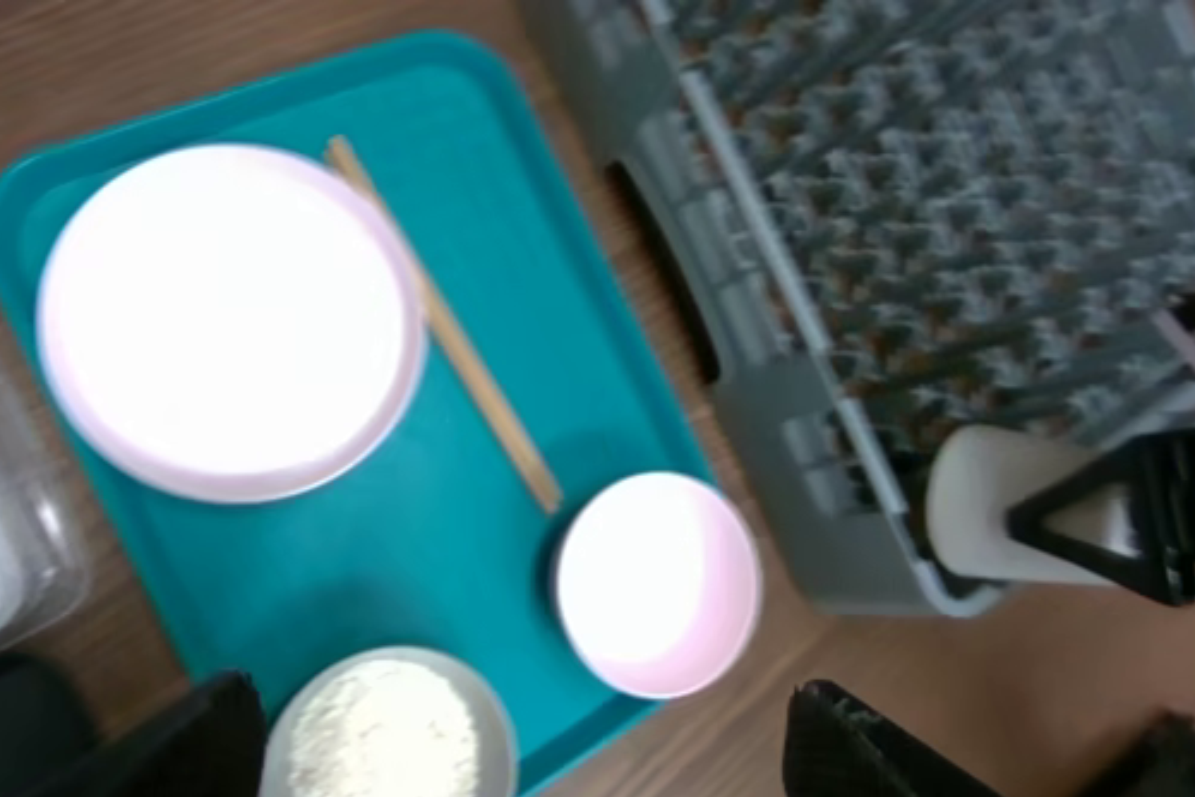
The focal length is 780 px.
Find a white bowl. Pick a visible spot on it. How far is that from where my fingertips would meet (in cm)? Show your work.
Where the fingertips would meet: at (520, 711), depth ≈ 9.5 cm
White bowl: at (229, 315), depth ≈ 41.4 cm
Forward = object depth − fingertip depth = 41.4 − 9.5 = 31.9 cm
Right of the fingertips ≈ -15.9 cm
Down from the fingertips ≈ -9.7 cm
Straight-line distance = √(forward² + right² + down²) = √(31.9² + (-15.9)² + (-9.7)²) = 36.9 cm
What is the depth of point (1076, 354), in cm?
56.3
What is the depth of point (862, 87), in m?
0.545
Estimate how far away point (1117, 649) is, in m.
0.582
